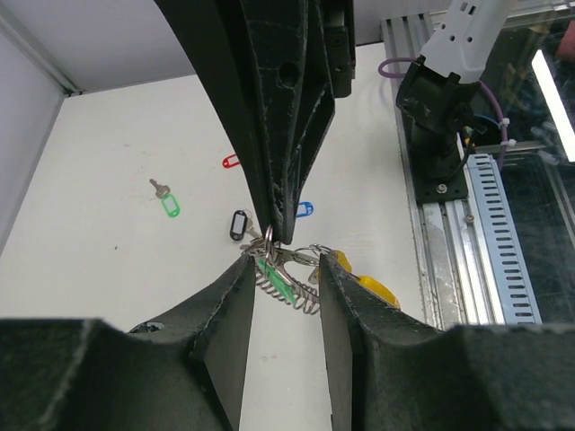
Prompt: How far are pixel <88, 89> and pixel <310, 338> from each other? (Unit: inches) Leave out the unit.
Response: 31.0

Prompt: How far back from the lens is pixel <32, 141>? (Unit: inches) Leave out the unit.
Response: 28.6

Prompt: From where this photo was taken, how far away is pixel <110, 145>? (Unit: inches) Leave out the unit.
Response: 26.8

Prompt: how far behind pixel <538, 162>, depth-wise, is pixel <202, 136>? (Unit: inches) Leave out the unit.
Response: 6.1

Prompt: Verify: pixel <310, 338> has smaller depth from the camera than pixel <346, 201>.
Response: yes

